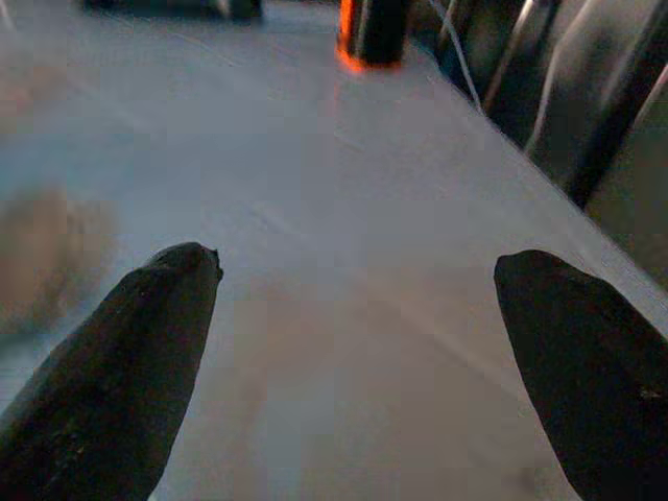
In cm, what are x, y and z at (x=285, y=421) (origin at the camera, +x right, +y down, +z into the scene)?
(-1.4, 5.4, 12.6)

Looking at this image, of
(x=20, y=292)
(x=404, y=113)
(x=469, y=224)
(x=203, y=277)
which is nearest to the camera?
(x=203, y=277)

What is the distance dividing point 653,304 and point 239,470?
0.654 feet

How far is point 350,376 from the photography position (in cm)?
14.2

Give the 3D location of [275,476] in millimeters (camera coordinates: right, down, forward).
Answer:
(-16, 63, 114)

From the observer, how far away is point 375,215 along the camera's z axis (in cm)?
22.3

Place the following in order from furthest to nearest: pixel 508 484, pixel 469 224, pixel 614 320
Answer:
pixel 469 224 > pixel 508 484 > pixel 614 320

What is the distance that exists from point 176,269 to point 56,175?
0.176m

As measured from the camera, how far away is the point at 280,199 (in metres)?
0.223

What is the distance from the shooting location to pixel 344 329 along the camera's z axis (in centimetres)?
15.8

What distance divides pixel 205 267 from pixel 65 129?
0.718 feet

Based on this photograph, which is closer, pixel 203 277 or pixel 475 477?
pixel 203 277

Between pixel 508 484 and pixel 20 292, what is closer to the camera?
pixel 508 484

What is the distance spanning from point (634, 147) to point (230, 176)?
0.541 m

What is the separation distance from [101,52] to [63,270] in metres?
0.295

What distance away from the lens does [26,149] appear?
0.745 feet

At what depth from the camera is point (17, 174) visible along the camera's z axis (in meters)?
0.207

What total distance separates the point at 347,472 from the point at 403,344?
0.171 ft

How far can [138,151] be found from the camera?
0.242m

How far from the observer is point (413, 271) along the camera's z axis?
19.1cm

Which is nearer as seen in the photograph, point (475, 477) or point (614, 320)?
point (614, 320)

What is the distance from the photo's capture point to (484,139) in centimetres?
33.3

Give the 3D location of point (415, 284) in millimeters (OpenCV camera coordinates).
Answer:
(36, 18, 185)
